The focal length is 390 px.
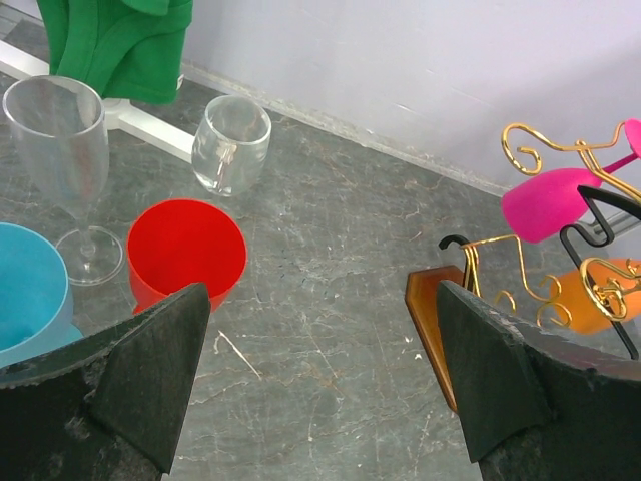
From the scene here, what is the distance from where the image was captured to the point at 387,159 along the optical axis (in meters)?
0.68

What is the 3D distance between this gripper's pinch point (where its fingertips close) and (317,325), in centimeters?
33.3

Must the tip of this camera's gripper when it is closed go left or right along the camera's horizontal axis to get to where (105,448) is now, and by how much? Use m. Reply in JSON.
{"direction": "left", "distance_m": 0.045}

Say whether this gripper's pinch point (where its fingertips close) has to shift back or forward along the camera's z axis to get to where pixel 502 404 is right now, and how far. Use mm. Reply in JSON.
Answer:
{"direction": "back", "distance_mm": 58}

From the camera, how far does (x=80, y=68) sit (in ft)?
1.25

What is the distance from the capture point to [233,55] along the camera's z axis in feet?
1.84

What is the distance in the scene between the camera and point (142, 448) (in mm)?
98

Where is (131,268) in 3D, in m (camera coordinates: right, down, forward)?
(-0.129, 0.019, 0.257)

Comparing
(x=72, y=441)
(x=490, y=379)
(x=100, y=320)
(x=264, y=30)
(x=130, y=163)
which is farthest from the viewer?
(x=264, y=30)

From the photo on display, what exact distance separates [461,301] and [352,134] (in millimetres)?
570

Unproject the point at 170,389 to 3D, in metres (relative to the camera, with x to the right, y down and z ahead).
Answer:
(-0.046, 0.044, 0.114)

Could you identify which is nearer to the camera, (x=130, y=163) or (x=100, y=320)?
(x=100, y=320)

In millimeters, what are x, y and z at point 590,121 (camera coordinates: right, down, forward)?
(417, -187, 611)

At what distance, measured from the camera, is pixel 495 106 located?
59.6cm

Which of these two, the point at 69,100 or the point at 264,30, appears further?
the point at 264,30

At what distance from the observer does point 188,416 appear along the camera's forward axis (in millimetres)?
371

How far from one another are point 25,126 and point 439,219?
1.834 ft

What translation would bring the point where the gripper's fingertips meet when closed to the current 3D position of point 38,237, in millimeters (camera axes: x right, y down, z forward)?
(-178, -20, 93)

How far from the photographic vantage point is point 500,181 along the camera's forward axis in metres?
0.74

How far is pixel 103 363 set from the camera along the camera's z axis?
0.08 m

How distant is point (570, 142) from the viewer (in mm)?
648

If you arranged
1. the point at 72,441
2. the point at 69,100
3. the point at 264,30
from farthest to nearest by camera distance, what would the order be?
the point at 264,30
the point at 69,100
the point at 72,441

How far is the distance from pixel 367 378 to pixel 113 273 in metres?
0.31

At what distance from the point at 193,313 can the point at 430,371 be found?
43.4 centimetres

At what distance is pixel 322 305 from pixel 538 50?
1.461ft

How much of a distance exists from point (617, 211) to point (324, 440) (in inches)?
31.33

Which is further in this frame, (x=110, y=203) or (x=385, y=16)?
(x=385, y=16)
